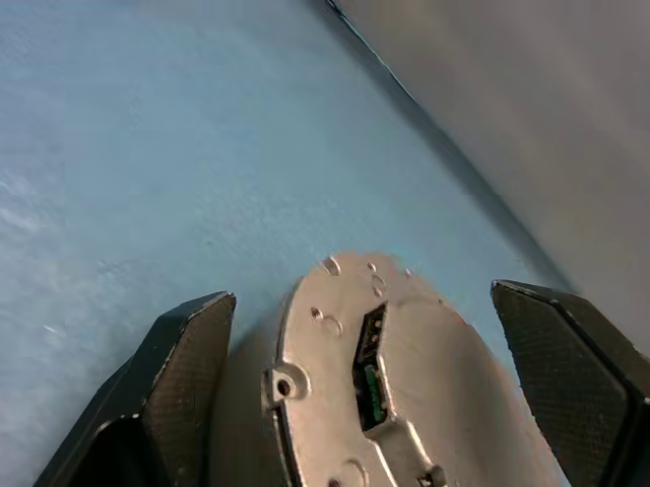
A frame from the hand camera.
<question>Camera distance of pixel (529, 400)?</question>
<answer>3.6 inches</answer>
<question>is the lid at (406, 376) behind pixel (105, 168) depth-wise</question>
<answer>no</answer>
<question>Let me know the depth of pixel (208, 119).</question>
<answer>7.1 inches</answer>
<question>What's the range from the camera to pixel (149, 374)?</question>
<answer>2.5 inches</answer>
